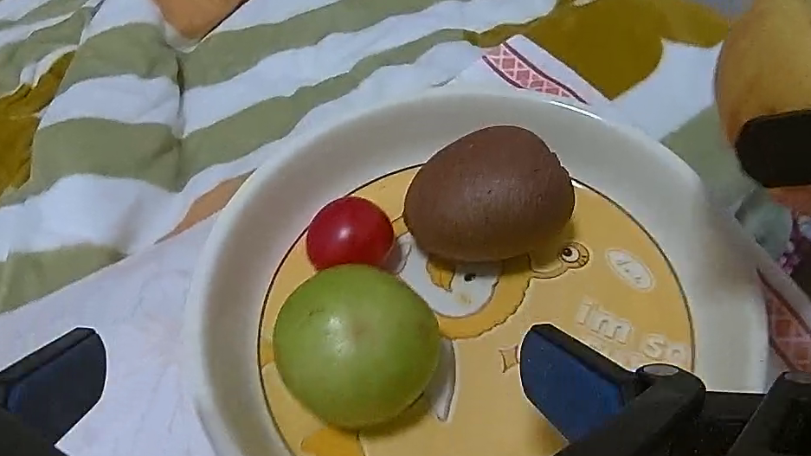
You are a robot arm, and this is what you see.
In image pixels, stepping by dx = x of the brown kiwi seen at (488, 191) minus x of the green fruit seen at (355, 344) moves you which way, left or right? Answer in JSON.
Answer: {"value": "right"}
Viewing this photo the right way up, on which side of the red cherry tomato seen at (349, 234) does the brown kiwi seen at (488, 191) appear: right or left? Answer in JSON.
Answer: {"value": "right"}
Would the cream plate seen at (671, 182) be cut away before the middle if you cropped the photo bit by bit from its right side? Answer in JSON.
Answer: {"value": "yes"}
